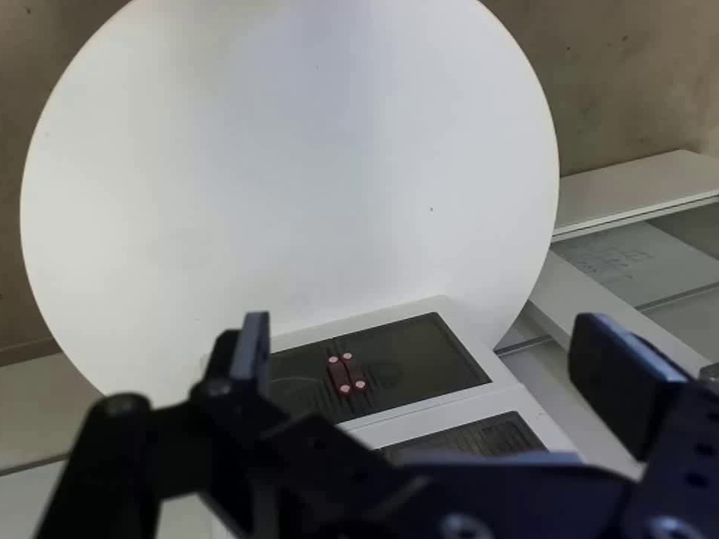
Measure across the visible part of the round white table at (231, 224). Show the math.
Real size ≈ 90.7 cm
Edges: (21, 224), (553, 224)
Apparent size = 553 - 21 = 532 px
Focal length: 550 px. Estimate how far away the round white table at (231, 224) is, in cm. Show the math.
Depth = focal length * real size / apparent size = 550 * 90.7 / 532 = 93.8 cm
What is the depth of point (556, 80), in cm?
177.6
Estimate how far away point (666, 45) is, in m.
1.796
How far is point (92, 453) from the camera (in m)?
0.094
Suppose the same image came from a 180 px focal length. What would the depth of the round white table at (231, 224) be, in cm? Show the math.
Depth = focal length * real size / apparent size = 180 * 90.7 / 532 = 30.7 cm
